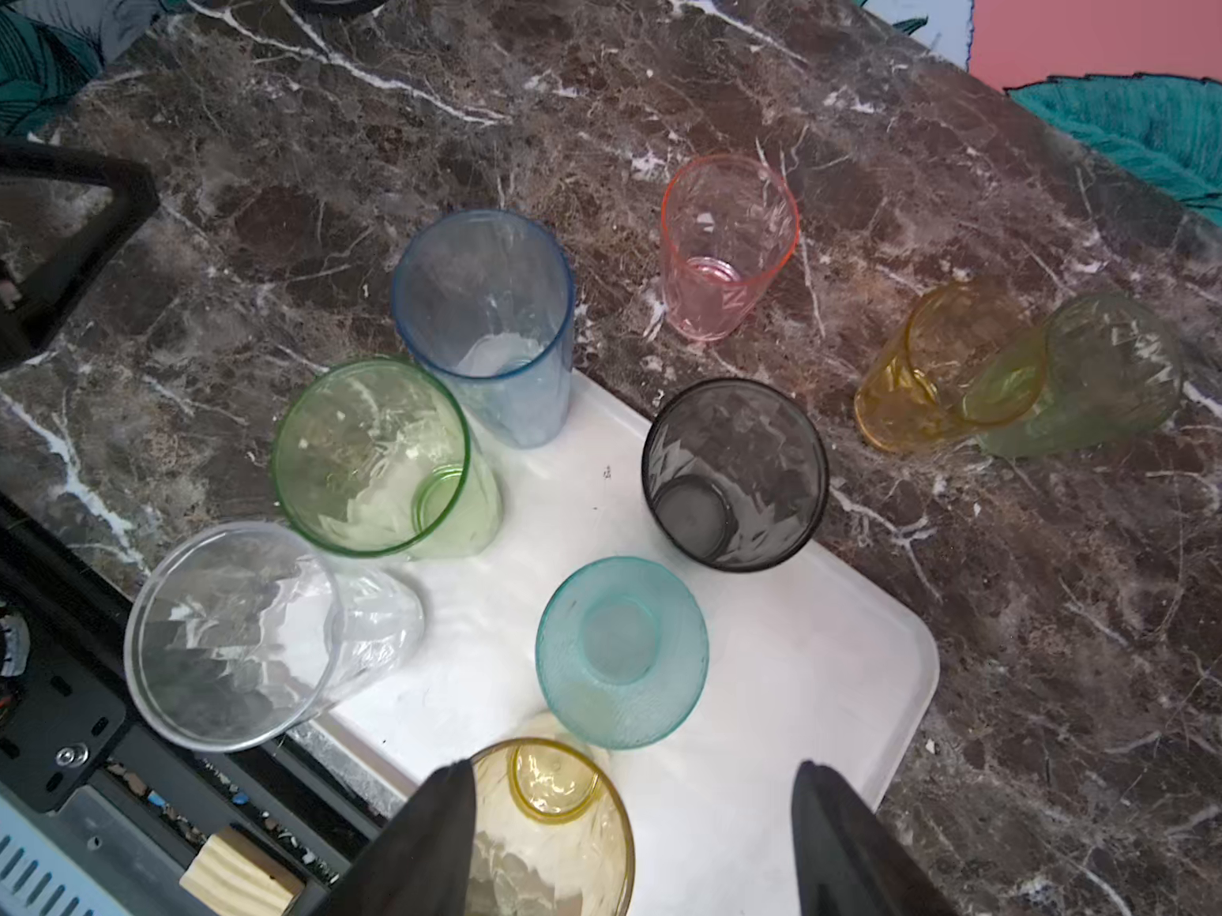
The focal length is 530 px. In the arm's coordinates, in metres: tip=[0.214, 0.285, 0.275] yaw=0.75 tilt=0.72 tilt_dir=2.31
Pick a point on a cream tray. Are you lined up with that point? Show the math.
Cream tray: at (780, 655)
Where the gripper would land if lowered vertically: (617, 680)
Offset right in the picture: about 0.108 m
Offset up in the picture: about 0.015 m
Picture right, in the arm's axes = (cos(yaw), sin(yaw)) = (cos(0.75), sin(0.75)) = (0.732, 0.682)
Picture up, in the arm's axes = (-sin(yaw), cos(yaw)) = (-0.682, 0.732)
Move = offset right * picture right + offset up * picture up = 0.108 * (0.732, 0.682) + 0.015 * (-0.682, 0.732) = (0.069, 0.085) m
Goal = tip + move = (0.214, 0.285) + (0.069, 0.085) = (0.283, 0.370) m
Distance to move = sqrt(0.069^2 + 0.085^2) = 0.109 m
Lined up (within 0.02 m)? 0.109 >= 0.02, so no
